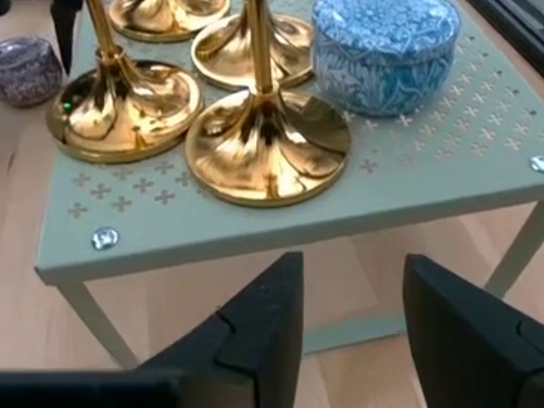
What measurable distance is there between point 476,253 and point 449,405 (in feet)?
0.86

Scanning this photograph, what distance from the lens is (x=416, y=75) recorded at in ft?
0.61

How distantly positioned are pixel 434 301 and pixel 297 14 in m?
0.23

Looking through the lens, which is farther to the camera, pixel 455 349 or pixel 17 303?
pixel 17 303

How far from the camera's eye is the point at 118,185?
19.1 cm

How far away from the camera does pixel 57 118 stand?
208 millimetres

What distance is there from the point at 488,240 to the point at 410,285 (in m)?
0.26

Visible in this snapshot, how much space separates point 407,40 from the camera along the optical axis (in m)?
0.18

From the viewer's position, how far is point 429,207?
0.589 ft

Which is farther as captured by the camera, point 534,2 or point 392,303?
point 534,2

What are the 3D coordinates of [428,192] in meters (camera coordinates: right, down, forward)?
(0.060, -0.004, 0.181)

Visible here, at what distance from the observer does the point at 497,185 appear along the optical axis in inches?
7.13

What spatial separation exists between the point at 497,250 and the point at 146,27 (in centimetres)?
26.0

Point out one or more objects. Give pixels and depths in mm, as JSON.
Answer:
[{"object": "blue candle", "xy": [385, 42], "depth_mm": 182}]

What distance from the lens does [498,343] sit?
6.3 cm

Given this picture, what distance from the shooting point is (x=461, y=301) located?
0.255ft

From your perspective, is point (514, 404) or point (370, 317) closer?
point (514, 404)

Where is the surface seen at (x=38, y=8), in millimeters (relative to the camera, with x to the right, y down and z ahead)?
(-261, -220, 557)
